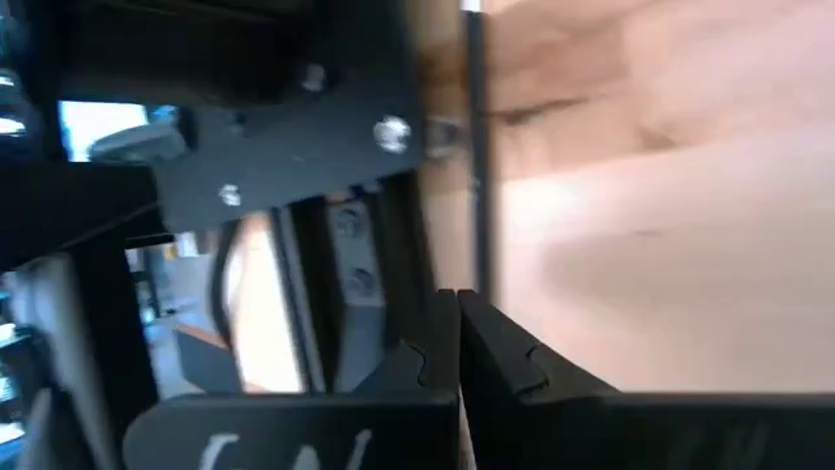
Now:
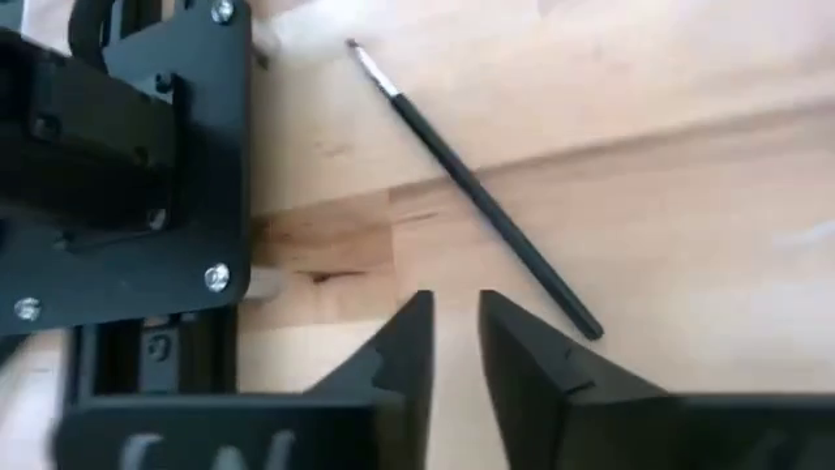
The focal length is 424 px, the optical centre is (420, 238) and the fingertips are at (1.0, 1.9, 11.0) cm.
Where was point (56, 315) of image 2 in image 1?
[253, 199]
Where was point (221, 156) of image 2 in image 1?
out of view
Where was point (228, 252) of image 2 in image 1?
[398, 105]
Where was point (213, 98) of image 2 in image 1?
out of view
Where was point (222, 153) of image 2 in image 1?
out of view
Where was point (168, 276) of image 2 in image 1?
[343, 142]
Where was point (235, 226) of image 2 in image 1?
[398, 72]
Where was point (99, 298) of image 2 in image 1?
[285, 176]
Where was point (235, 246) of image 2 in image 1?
[403, 96]
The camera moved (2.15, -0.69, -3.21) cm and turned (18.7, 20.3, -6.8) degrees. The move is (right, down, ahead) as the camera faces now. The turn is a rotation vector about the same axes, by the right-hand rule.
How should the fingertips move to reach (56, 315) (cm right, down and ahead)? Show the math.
In image 1: (253, 199)
Lens distortion: small, but there's too little parallax to triangulate reliably
Depth by eye ≈ 16.5 cm
Right of the camera ≈ -14.4 cm
Down from the camera ≈ 3.0 cm
From the fingertips = (right, down, depth) - fingertips = (-14.4, 3.0, 16.5) - (1.0, 1.9, 11.0) = (-15.4, 1.1, 5.5) cm
Between the fingers? no
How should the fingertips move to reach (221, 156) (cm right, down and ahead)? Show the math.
In image 1: out of view, so can't triangulate
Depth by eye ≈ 15.1 cm
Right of the camera = (x - centre x) × depth / focal length = (221 - 420) × 15.1 / 424 = -7.1 cm
Down from the camera = (y - centre y) × depth / focal length = (156 - 238) × 15.1 / 424 = -2.9 cm
From the fingertips = (right, down, depth) - fingertips = (-7.1, -2.9, 15.1) - (1.0, 1.9, 11.0) = (-8.1, -4.8, 4.1) cm
Between the fingers? no
